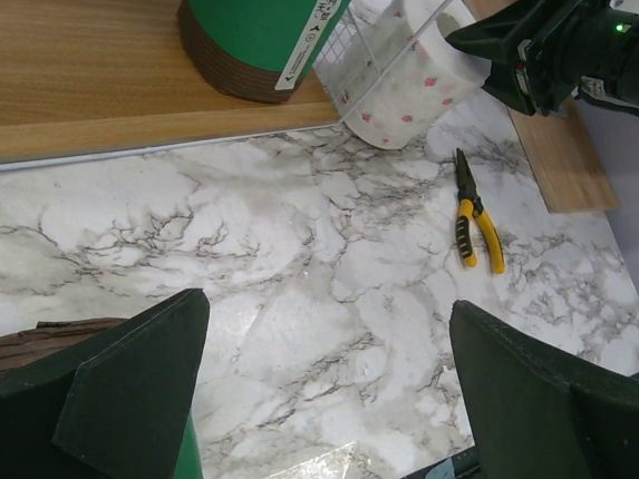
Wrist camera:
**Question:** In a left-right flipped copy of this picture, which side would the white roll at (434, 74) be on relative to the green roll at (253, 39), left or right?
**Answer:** Left.

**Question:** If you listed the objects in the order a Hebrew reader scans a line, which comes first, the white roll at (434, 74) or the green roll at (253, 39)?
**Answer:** The white roll.

